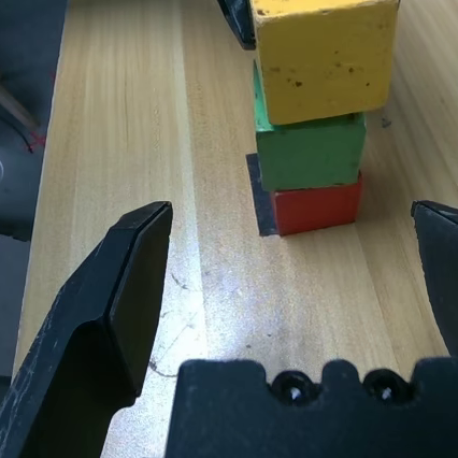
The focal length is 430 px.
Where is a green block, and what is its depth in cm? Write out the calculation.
Position in the image: (310, 154)
Edge pixels: (256, 127), (365, 124)
Size in pixels = sqrt((365 - 256)^2 + (127 - 124)^2) = 109 px
Real size ≈ 3.8 cm
Distance from the camera = focal length * real size / size in pixels = 430 * 3.8 / 109 = 15.0 cm
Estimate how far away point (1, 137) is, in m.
1.334
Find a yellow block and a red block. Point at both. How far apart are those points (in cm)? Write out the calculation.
Yellow block: at (324, 1), depth ≈ 11.5 cm
Red block: at (302, 210), depth ≈ 19.5 cm
Difference in the image plane ≈ 5.9 cm
Depth difference = 19.5 - 11.5 = 8.0 cm
Distance = sqrt(difference in the image plane^2 + depth difference^2) = sqrt(5.9^2 + 8.0^2) = 9.9 cm
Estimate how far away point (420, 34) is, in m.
0.281
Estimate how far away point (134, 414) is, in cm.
17.6
